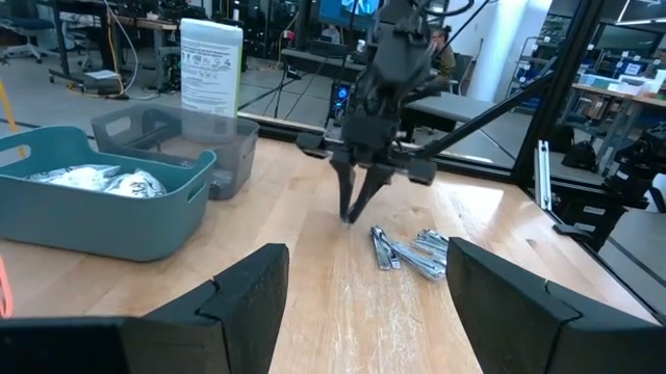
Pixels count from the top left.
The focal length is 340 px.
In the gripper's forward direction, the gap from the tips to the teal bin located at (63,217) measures 171 mm.
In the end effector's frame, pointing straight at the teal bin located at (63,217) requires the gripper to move down.
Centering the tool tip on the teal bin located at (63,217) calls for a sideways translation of 250 mm left.
